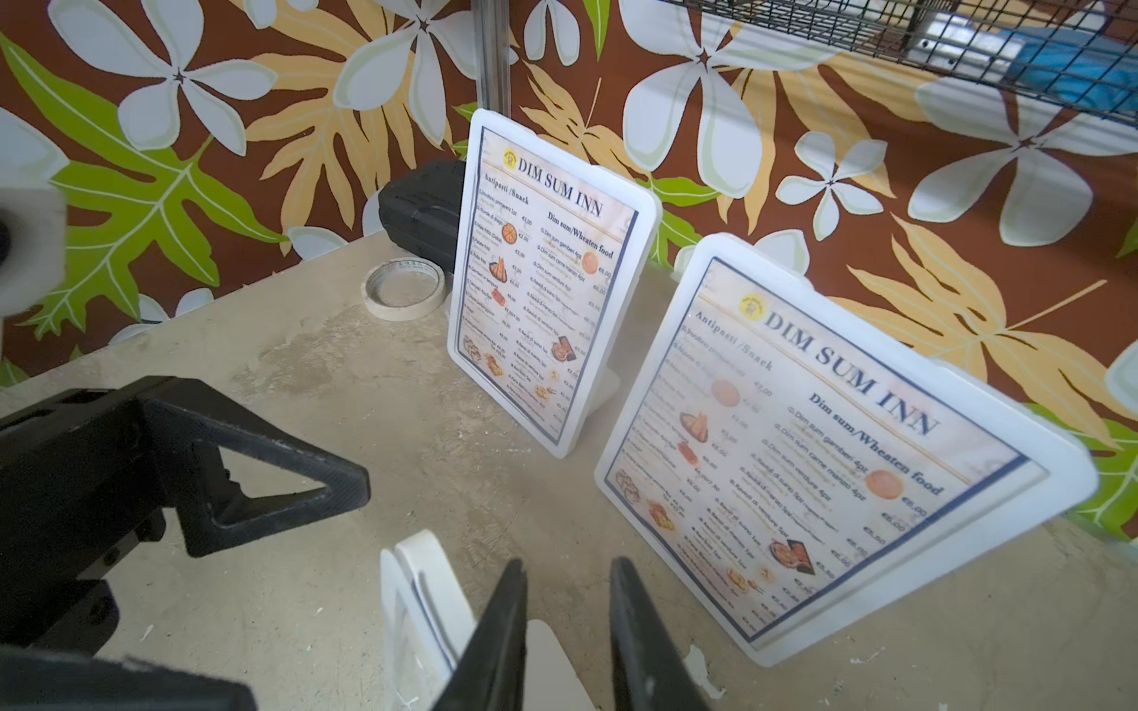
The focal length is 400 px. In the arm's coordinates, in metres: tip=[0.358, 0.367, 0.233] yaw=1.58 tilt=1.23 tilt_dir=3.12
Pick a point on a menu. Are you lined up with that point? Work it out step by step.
Menu: pixel (551, 230)
Spot straight below the gripper: (537, 695)
Gap right in the picture ≈ -0.011 m (measured parallel to the ground, though from here the point appears right of the landing spot)
Gap up in the picture ≈ 0.225 m
Picture right, in the arm's axes = (cos(yaw), sin(yaw)) = (cos(1.58), sin(1.58)) = (-0.009, 1.000)
Picture up, in the arm's axes = (-sin(yaw), cos(yaw)) = (-1.000, -0.009)
Move = gap right * picture right + gap up * picture up = -0.011 * (-0.009, 1.000) + 0.225 * (-1.000, -0.009) = (-0.225, -0.013) m
Target = tip + move = (0.358, 0.367) + (-0.225, -0.013) = (0.133, 0.354) m
Distance to move = sqrt((-0.225)^2 + (-0.013)^2) = 0.225 m
Lined up (within 0.02 m)? 0.225 >= 0.02, so no
